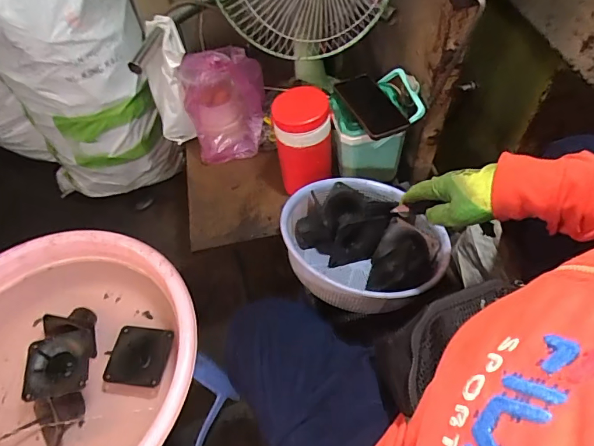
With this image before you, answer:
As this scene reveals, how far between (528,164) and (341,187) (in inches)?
13.52

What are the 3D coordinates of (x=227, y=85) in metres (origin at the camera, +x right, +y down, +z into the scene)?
(-0.142, -0.282, 0.891)

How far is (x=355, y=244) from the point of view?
0.745 m

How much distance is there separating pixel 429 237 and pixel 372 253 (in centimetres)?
11.2

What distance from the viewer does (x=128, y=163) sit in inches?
53.70

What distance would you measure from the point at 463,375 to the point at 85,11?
45.12 inches

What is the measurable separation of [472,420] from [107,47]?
117.9cm

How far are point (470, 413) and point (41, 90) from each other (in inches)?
48.47

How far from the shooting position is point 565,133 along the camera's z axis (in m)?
0.839

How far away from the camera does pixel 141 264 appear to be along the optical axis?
719mm

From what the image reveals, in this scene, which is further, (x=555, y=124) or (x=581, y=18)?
(x=555, y=124)

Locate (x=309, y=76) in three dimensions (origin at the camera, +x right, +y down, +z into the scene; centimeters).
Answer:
(2.6, -31.4, 93.2)

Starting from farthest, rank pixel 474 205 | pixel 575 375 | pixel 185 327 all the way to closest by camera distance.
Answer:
pixel 185 327 > pixel 474 205 > pixel 575 375

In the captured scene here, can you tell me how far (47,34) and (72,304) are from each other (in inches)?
25.63

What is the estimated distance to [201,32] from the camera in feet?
3.526

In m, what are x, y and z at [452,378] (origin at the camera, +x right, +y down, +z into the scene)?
(0.077, 0.078, 0.216)

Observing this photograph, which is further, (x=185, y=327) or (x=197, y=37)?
(x=197, y=37)

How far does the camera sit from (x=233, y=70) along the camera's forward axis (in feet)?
2.881

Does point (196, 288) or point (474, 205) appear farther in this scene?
point (196, 288)

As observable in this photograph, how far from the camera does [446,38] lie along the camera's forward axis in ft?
2.251

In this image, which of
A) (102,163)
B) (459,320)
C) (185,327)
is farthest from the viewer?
(102,163)

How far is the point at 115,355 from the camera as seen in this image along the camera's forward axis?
706 mm

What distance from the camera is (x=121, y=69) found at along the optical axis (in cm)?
111.6
